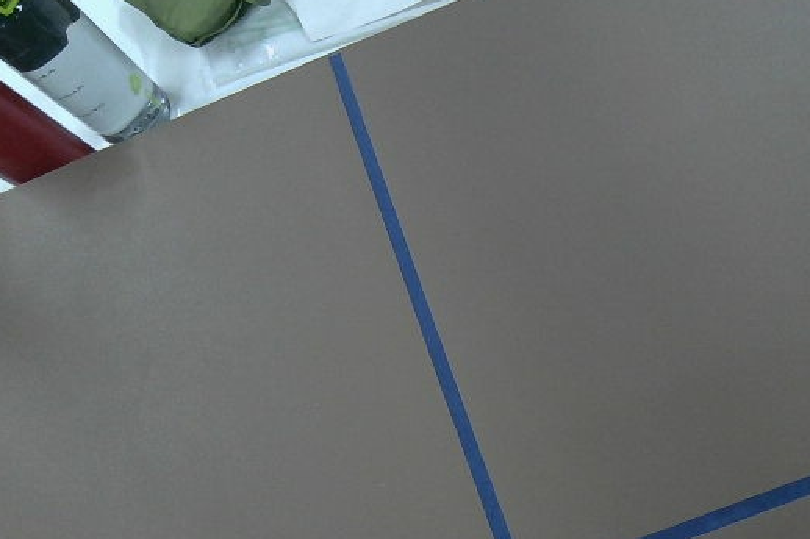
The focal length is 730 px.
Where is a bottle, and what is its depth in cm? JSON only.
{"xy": [25, 22], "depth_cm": 51.0}
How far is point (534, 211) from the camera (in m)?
0.48
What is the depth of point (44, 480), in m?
0.49
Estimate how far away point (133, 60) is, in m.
0.67
